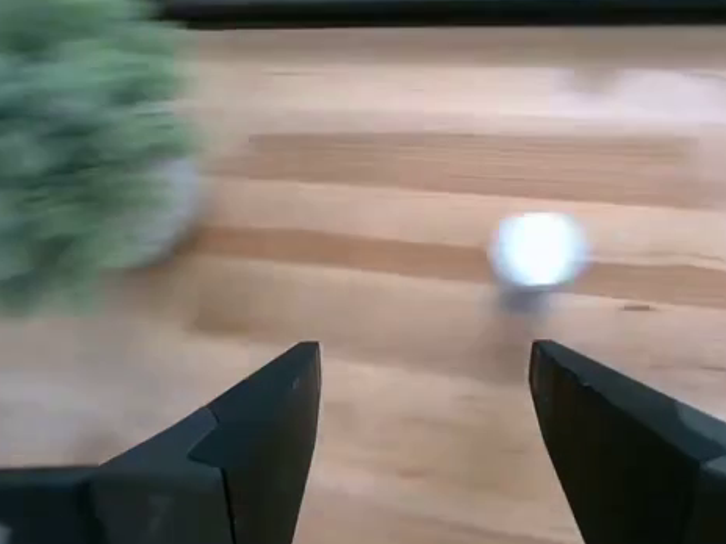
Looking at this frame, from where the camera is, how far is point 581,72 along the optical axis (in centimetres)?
25.3

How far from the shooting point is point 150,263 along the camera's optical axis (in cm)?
27.6

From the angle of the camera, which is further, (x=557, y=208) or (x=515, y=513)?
(x=557, y=208)

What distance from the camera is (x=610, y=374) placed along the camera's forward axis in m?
0.085

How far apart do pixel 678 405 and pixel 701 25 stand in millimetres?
257

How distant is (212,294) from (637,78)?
0.790ft

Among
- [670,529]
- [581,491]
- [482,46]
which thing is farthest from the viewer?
[482,46]

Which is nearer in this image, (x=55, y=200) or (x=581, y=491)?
(x=581, y=491)

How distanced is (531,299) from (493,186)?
0.193 feet

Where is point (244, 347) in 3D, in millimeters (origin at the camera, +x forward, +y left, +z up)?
(252, 58, -37)

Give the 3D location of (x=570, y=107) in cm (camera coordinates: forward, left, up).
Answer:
(24.9, -10.4, 8.3)

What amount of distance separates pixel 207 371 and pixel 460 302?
5.05 inches

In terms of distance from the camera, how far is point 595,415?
7.7 cm

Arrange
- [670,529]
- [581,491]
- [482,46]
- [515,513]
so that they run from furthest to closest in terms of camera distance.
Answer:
1. [482,46]
2. [515,513]
3. [581,491]
4. [670,529]

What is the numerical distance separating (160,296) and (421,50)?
0.193 m

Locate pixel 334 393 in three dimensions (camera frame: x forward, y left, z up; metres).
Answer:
(0.235, 0.013, -0.056)

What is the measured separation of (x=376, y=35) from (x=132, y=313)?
0.203 meters

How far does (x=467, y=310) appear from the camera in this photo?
0.762ft

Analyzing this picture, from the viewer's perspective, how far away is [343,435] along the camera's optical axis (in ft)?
0.752

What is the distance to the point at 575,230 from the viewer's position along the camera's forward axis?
231 mm

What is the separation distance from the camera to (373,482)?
0.221 m

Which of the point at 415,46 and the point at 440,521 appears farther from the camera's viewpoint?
the point at 415,46

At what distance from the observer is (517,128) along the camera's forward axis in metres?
0.252
